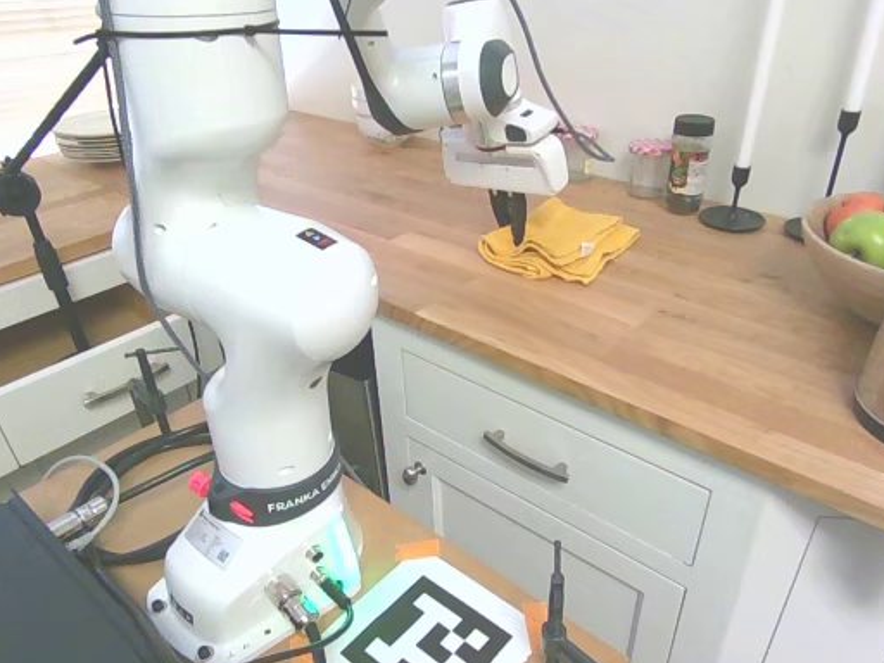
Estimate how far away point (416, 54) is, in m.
0.802
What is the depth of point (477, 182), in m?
0.994
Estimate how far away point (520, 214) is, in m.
1.009
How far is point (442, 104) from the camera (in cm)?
79.8
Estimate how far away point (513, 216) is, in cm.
99.8
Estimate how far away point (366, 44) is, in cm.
73.8
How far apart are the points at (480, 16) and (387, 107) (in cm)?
15.6
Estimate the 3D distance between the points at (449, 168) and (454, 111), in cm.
21.2
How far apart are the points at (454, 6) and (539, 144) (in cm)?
19.7
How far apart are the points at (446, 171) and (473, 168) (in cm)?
5.7
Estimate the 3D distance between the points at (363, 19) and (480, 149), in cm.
27.6
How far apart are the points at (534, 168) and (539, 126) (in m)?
0.057
